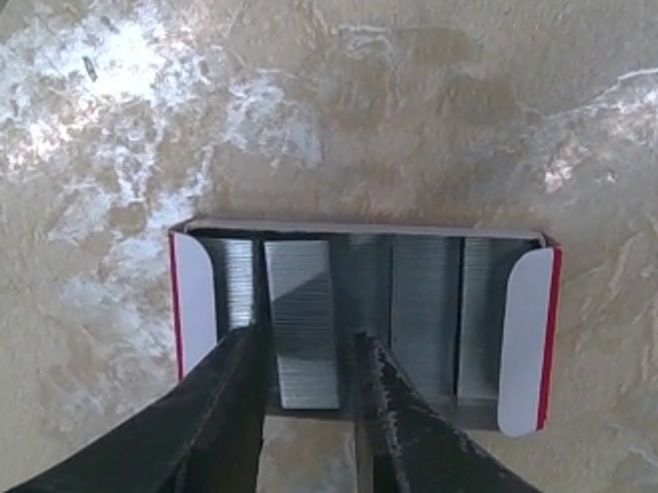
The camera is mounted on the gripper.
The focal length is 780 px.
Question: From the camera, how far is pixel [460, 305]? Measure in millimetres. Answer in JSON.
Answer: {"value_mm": 147}

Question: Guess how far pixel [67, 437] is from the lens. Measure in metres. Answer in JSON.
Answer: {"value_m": 0.181}

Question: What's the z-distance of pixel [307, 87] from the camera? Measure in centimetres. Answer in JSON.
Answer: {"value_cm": 14.6}

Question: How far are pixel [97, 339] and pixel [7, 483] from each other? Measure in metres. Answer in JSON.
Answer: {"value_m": 0.048}

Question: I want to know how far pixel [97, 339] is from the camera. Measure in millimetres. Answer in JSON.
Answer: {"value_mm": 171}

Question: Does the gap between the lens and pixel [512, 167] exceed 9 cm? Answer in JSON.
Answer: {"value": true}

